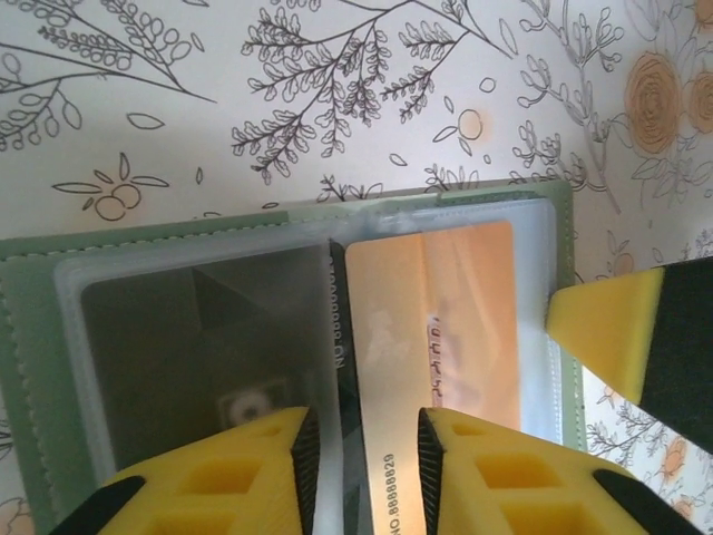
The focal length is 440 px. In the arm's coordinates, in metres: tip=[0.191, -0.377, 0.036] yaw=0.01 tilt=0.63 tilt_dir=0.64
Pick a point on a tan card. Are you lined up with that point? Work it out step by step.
Tan card: at (431, 294)
Going straight down, the gripper lands at: (336, 402)
Error right in the image ≈ 0.029 m
Error up in the image ≈ 0.024 m
Image right, in the arm's axes = (cos(yaw), sin(yaw)) = (cos(0.01), sin(0.01)) = (1.000, 0.010)
Image up, in the arm's axes = (-sin(yaw), cos(yaw)) = (-0.010, 1.000)
Move = error right * image right + error up * image up = 0.029 * (1.000, 0.010) + 0.024 * (-0.010, 1.000) = (0.029, 0.024) m
Target = tip + move = (0.191, -0.377) + (0.029, 0.024) = (0.220, -0.353) m
Length of the move = sqrt(0.029^2 + 0.024^2) = 0.038 m
Lined up (within 0.02 m)? 0.038 >= 0.02, so no
